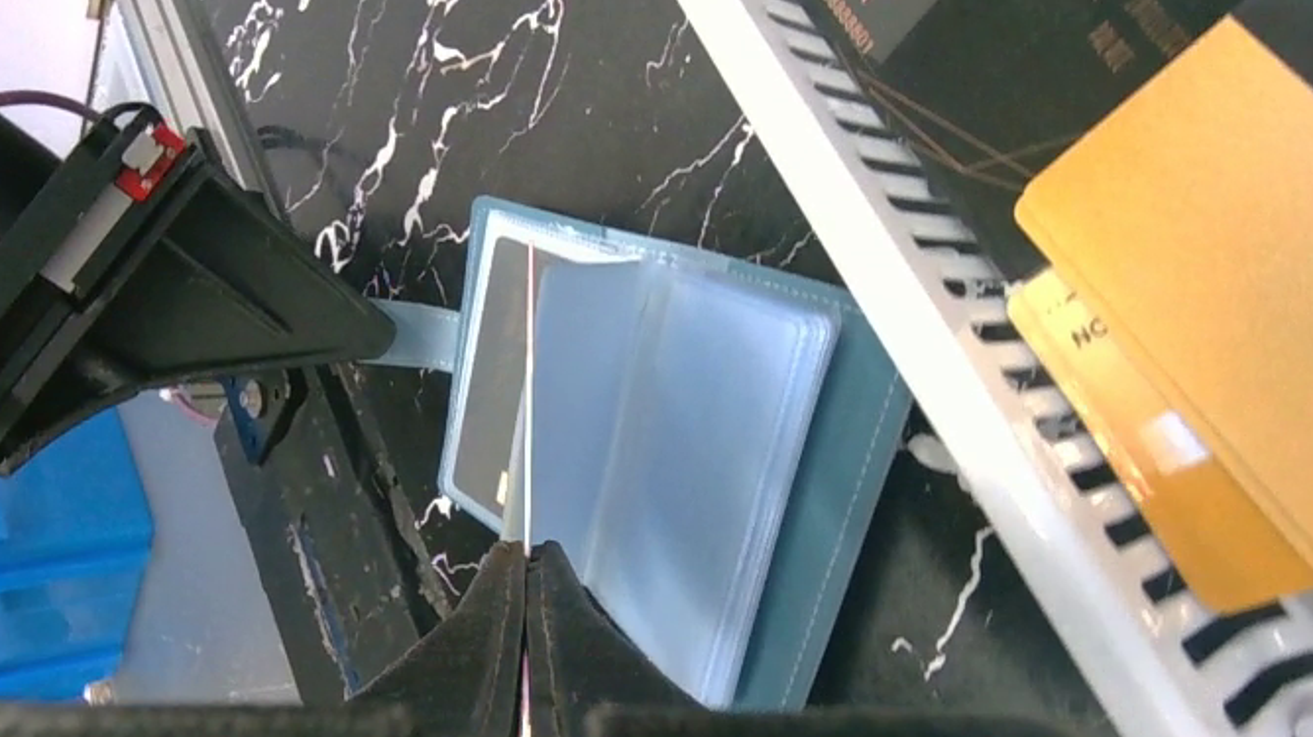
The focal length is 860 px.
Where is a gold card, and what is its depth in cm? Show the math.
Pixel: (1239, 565)
Edges: (1012, 296), (1268, 599)
Size in pixels = √((1268 − 1012)² + (599 − 296)²) = 397 px
Real size ≈ 6.0 cm
Depth = focal length × real size ÷ size in pixels = 860 × 6.0 ÷ 397 = 13.0 cm
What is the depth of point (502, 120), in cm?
28.1
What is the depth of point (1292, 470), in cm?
12.0
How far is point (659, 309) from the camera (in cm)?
20.8
